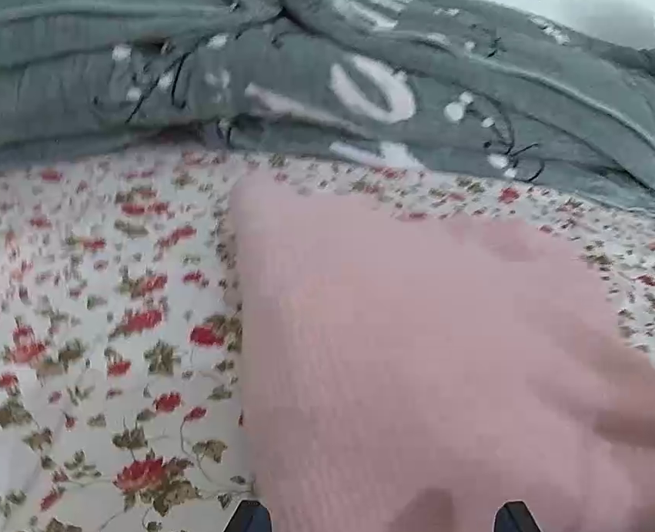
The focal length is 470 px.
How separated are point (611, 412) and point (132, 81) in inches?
19.45

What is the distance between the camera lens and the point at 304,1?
47.2cm

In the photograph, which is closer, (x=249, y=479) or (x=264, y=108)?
(x=249, y=479)

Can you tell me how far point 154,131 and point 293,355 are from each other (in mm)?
438

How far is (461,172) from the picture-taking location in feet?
1.690

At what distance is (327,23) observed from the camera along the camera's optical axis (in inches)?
18.90

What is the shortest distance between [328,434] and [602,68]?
25.57 inches

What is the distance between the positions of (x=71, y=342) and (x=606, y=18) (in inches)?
39.07

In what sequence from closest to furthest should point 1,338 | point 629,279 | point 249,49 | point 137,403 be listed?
point 137,403
point 1,338
point 629,279
point 249,49

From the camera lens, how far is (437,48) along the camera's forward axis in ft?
1.614

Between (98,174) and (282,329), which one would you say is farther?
(98,174)

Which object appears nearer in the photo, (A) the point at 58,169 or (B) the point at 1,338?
(B) the point at 1,338

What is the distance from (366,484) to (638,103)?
62.7cm

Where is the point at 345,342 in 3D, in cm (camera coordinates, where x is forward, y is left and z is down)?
(17.8, -0.7, 2.9)

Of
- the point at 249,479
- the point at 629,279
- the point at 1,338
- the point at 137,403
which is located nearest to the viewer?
the point at 249,479

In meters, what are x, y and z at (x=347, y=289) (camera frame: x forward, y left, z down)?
(0.210, -0.009, 0.010)

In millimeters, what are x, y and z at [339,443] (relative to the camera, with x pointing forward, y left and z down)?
(144, -3, 56)

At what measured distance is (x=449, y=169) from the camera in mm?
513

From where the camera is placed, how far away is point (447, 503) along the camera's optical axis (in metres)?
0.129

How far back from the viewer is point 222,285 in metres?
0.303

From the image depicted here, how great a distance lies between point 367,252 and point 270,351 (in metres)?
0.088

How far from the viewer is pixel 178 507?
16.7 cm

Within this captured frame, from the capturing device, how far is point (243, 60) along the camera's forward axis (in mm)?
445
